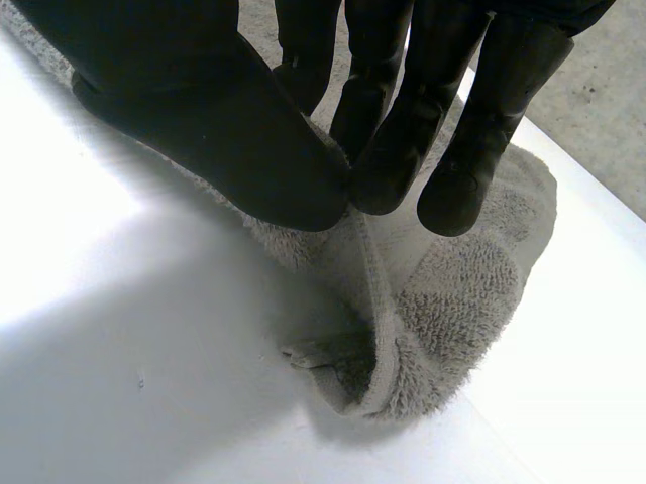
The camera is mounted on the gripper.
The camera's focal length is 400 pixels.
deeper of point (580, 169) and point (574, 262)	point (580, 169)
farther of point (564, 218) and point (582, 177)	point (582, 177)
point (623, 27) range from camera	50 cm
